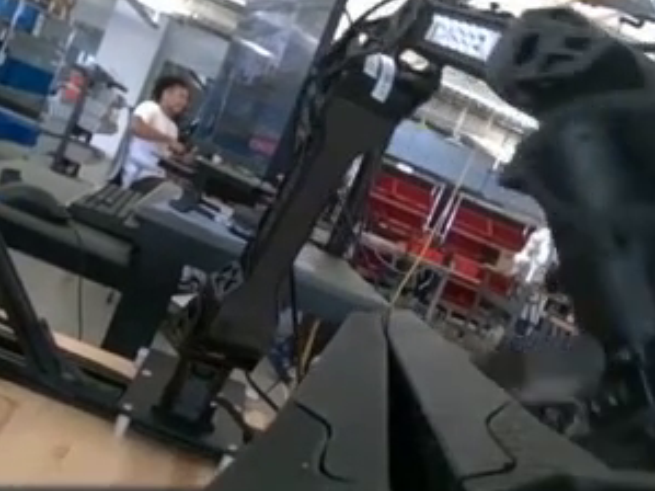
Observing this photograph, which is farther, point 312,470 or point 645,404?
point 645,404

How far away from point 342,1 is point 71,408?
2.220 ft

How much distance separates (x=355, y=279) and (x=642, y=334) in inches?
41.23

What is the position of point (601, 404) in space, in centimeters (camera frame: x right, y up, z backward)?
(10.7, -6.2, -28.4)

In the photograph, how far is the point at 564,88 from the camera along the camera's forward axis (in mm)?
347

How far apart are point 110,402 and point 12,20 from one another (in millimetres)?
4498

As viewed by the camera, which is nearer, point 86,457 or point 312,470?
point 312,470

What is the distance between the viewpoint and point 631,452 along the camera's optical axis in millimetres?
278

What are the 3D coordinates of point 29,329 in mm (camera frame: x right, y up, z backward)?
(-288, -81, -679)

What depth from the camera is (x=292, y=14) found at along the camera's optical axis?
1.23 metres

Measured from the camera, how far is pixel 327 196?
62.6 cm

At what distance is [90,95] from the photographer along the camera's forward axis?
469.0 cm

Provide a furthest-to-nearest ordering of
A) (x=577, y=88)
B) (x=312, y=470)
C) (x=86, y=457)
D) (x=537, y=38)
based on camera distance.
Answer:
1. (x=86, y=457)
2. (x=537, y=38)
3. (x=577, y=88)
4. (x=312, y=470)

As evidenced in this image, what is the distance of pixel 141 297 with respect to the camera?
1.14 metres

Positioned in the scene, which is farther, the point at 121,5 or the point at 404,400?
the point at 121,5

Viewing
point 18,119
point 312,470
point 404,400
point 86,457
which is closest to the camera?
point 312,470

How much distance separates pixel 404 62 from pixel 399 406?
0.51 m

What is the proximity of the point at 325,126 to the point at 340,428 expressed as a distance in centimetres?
53.7

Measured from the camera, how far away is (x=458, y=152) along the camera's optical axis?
15.259 ft

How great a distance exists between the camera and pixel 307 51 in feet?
3.57

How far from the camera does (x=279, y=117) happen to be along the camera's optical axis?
110.0cm

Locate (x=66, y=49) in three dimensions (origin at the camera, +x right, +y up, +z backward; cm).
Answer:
(-172.3, 129.6, -459.1)

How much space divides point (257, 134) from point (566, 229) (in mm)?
895
